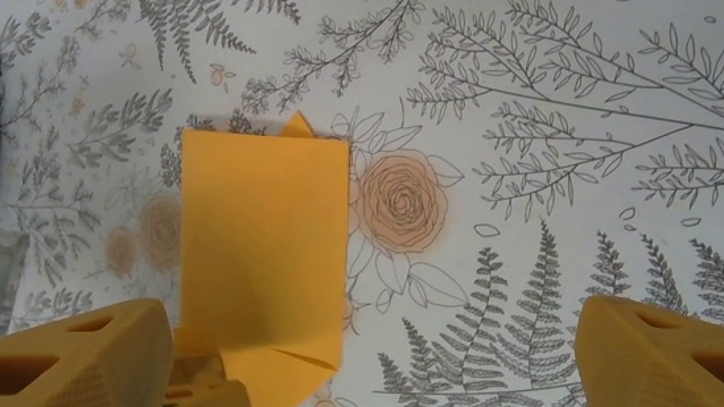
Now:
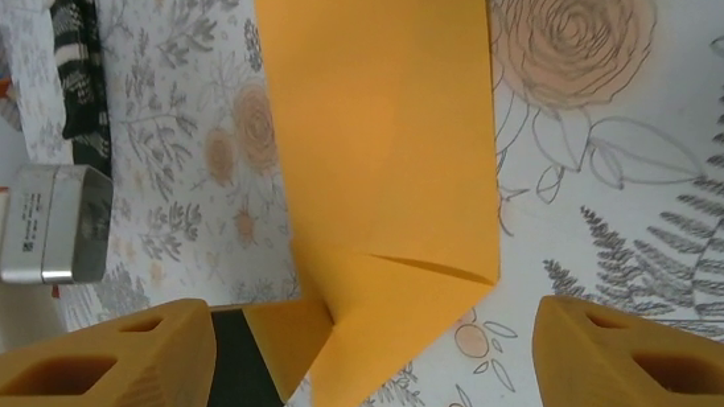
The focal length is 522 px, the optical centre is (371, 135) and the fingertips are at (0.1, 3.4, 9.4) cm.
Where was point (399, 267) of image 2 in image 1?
[270, 353]
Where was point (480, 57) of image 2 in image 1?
[342, 211]
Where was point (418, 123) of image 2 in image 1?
[297, 249]
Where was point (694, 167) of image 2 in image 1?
[464, 297]
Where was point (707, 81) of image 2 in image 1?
[471, 248]
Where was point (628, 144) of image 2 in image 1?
[430, 280]
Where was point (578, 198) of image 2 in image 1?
[400, 312]
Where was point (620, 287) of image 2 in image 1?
[423, 372]
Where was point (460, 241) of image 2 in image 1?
[320, 337]
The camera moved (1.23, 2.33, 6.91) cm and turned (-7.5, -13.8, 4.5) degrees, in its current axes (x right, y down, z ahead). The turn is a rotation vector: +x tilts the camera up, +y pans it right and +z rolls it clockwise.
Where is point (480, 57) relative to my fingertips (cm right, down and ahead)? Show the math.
Same point in image 1: (342, 211)
Lens distortion: small
Corrected for the turn = (342, 211) rotated by (7.5, 13.8, -4.5) degrees = (472, 140)
Parallax in y = 140 − 57 = 83 px
Pixels from centre = 140 − 135 = 5 px
Depth = (focal length × move down − pixels from centre × move ahead) ÷ parallax = (522 × 2.33 − 5 × 6.91) ÷ 83 = (1216.26 − 34.55) ÷ 83 = 1181.71 ÷ 83 = 14.2 cm
Right of the camera = (x − centre x) × depth ÷ focal length = (480 − 371) × 14.2 ÷ 522 = 3.0 cm
Down from the camera = (y − centre y) × depth ÷ focal length = (57 − 135) × 14.2 ÷ 522 = -2.1 cm
From the fingertips = (right, down, depth) − fingertips = (3.0, -2.1, 14.2) − (0.1, 3.4, 9.4) = (2.9, -5.5, 4.8) cm
Would the fingertips close on that exact spot? no
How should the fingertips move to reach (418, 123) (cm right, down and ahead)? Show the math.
Same point in image 1: (297, 249)
Lens distortion: small
Corrected for the turn = (297, 249) rotated by (7.5, 13.8, -4.5) degrees = (430, 179)
Parallax in y = 179 − 123 = 56 px
Pixels from centre = 179 − 135 = 44 px
Depth = (focal length × move down − pixels from centre × move ahead) ÷ parallax = (522 × 2.33 − 44 × 6.91) ÷ 56 = (1216.26 − 304.04) ÷ 56 = 912.22 ÷ 56 = 16.3 cm
Right of the camera = (x − centre x) × depth ÷ focal length = (418 − 371) × 16.3 ÷ 522 = 1.5 cm
Down from the camera = (y − centre y) × depth ÷ focal length = (123 − 135) × 16.3 ÷ 522 = -0.4 cm
From the fingertips = (right, down, depth) − fingertips = (1.5, -0.4, 16.3) − (0.1, 3.4, 9.4) = (1.4, -3.8, 6.9) cm
Would the fingertips close on that exact spot? no
